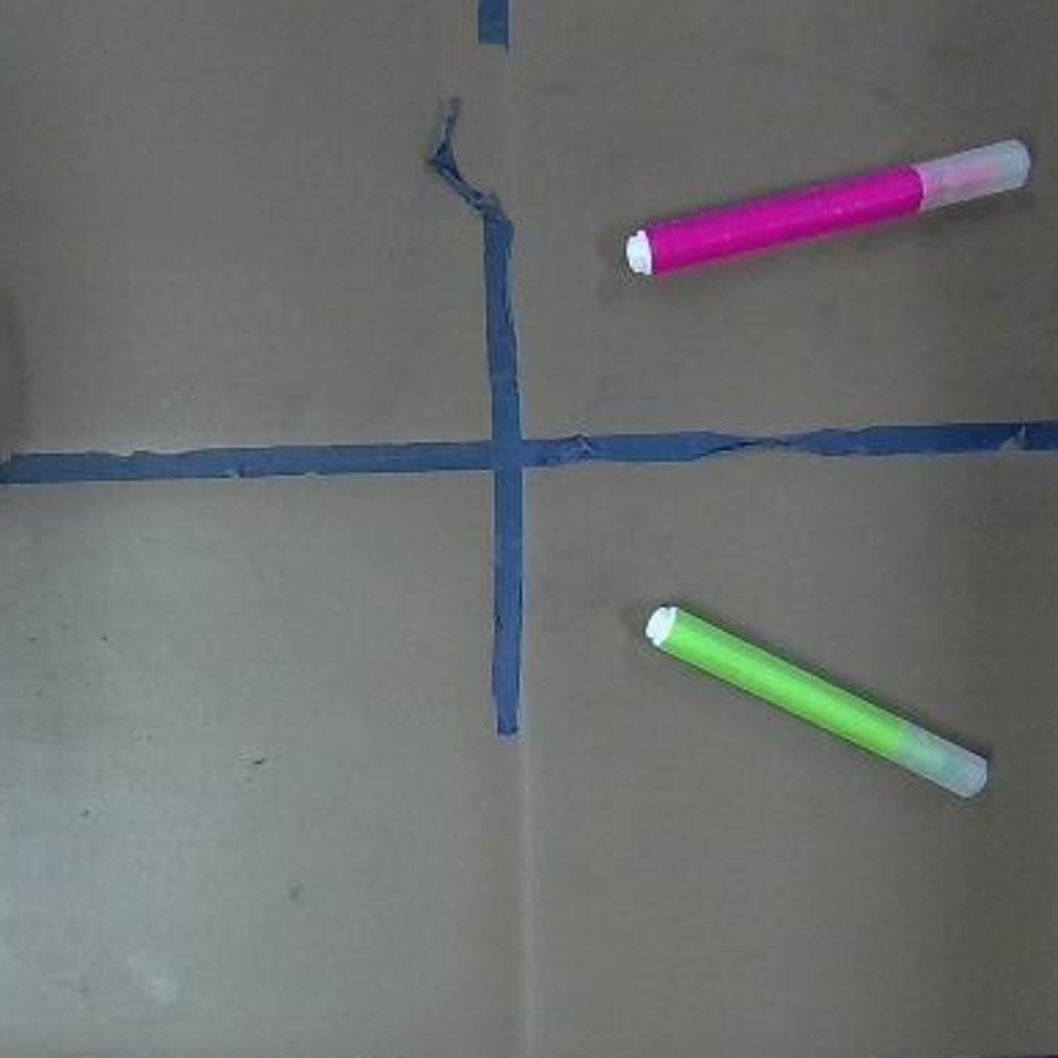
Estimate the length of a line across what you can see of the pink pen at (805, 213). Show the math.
Actual span ≈ 13.6 cm
Endpoints: (629, 255), (1030, 160)
Span in the image = √((1030 − 629)² + (255 − 160)²) = 412 px
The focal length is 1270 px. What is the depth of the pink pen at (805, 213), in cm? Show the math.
Distance from the camera = focal length × actual span ÷ span in the image = 1270 × 13.6 ÷ 412 = 41.9 cm
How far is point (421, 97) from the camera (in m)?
0.43
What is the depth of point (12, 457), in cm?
44.9
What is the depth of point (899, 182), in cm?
42.0
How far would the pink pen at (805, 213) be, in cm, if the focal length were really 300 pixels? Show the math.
Distance from the camera = focal length × actual span ÷ span in the image = 300 × 13.6 ÷ 412 = 9.9 cm
